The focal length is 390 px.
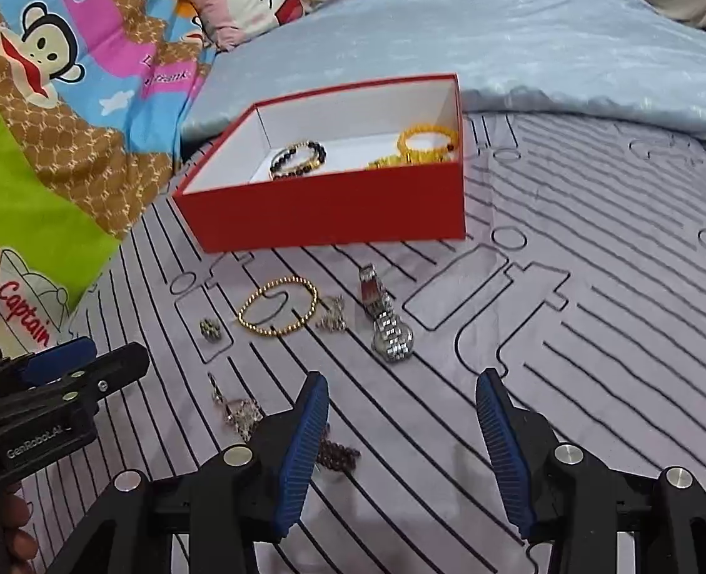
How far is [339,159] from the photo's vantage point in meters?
0.383

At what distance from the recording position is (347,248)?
291mm

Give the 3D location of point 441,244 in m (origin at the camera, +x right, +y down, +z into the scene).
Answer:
(0.062, -0.030, 0.270)

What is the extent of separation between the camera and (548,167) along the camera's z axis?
0.993 feet

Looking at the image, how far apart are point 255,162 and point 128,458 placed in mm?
323

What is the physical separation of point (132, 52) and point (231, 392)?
2.305ft

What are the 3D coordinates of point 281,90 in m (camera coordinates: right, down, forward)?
(-0.104, -0.265, 0.476)

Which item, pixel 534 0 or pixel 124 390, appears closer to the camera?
pixel 124 390

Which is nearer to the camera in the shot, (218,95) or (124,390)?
(124,390)

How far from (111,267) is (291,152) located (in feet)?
0.767

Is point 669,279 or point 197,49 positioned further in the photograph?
point 197,49

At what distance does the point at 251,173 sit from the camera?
1.328 feet

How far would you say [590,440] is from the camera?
159 millimetres

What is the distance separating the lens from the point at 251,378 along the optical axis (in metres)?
0.238

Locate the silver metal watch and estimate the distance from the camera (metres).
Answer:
[391, 325], 0.231 metres

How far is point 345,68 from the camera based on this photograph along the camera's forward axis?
489 mm

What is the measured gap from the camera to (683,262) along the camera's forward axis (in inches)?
8.00

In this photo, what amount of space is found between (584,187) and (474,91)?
0.177 meters
